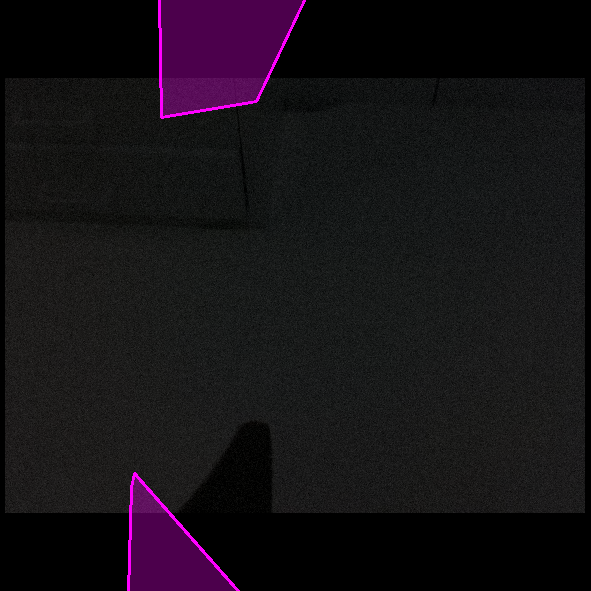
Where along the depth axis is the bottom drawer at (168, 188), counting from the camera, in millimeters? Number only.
540

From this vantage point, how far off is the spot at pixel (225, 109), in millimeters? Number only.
471

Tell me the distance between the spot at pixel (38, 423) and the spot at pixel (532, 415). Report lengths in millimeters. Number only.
386

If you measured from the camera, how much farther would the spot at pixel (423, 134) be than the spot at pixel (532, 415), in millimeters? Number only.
243

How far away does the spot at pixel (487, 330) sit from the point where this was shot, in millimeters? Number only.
485

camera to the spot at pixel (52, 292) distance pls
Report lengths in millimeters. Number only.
527

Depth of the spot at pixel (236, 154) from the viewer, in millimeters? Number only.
504

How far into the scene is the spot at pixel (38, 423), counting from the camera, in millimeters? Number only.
440

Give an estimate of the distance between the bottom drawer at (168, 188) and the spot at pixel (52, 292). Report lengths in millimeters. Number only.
148

